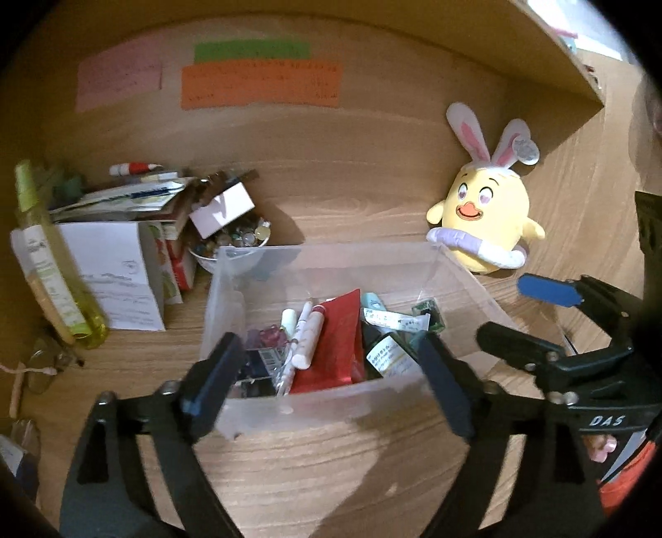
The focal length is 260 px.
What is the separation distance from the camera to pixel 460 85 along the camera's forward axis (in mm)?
296

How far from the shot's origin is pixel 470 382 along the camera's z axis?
71 mm

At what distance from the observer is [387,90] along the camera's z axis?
0.951 ft

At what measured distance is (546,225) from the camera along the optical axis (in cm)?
30.0

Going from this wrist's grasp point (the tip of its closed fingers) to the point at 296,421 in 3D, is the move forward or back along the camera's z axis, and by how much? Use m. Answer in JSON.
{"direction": "forward", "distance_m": 0.028}

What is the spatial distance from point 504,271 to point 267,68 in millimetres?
498

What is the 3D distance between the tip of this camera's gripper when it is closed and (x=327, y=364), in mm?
66

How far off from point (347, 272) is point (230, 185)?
0.166 m

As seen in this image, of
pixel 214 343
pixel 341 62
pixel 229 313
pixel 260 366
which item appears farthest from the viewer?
pixel 341 62

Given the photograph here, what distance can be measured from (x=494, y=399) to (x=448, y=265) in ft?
0.787

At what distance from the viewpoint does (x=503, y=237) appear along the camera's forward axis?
0.986 ft

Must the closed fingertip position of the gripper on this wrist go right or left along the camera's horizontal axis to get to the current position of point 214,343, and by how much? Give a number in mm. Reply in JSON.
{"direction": "left", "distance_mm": 78}

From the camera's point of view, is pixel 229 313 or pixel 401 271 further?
pixel 401 271

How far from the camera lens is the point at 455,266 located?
0.267 metres

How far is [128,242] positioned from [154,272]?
0.054 m

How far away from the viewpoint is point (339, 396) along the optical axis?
0.437 feet

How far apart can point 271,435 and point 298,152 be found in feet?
1.077

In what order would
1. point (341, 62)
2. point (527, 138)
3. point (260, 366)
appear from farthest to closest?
point (527, 138) → point (341, 62) → point (260, 366)

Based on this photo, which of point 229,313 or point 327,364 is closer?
point 327,364

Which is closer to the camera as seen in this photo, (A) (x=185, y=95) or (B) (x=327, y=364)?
(B) (x=327, y=364)

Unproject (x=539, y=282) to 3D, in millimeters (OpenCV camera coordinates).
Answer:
(164, 12, 149)

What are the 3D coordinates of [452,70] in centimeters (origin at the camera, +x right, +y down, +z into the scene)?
(19.5, -31.3, 27.8)

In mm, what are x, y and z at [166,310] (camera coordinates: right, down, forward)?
(-198, 51, 257)

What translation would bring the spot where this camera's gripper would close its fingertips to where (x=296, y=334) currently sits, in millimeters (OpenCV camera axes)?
(-31, 25, 93)

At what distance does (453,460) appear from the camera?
151 millimetres

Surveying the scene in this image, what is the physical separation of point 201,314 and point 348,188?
27.0 centimetres

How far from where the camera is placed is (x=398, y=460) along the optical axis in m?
0.156
